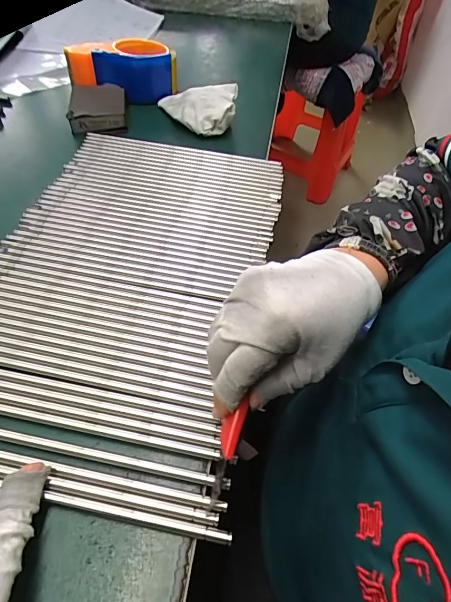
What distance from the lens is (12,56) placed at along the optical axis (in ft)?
1.937

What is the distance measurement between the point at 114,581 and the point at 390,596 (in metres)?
0.148

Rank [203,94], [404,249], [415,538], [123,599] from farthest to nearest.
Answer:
1. [203,94]
2. [404,249]
3. [123,599]
4. [415,538]

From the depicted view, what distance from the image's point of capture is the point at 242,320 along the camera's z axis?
0.226 meters

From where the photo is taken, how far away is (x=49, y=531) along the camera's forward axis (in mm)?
225

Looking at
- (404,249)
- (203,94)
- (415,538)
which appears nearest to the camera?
(415,538)

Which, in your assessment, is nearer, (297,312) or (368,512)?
(368,512)

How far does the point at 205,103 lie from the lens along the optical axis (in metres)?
0.468

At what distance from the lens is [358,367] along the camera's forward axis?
0.793ft

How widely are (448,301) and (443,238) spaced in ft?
0.386

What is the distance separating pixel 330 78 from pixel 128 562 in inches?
55.45

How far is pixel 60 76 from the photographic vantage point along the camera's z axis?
59.7cm

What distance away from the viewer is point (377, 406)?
20.0 centimetres

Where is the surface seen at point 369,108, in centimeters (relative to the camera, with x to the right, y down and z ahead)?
(75.7, -101.2, 197.4)

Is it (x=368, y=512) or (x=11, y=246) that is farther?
(x=11, y=246)

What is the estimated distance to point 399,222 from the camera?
0.880 feet

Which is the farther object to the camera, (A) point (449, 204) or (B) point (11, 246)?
(B) point (11, 246)

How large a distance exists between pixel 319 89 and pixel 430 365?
1332 mm

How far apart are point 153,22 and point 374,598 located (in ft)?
3.037

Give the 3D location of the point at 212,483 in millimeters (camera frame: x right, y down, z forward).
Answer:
(-8, 115, 237)

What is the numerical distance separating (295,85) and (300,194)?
1.258 feet

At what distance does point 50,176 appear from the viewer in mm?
414

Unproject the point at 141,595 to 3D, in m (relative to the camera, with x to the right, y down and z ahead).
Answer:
(-0.047, 0.164, 0.208)
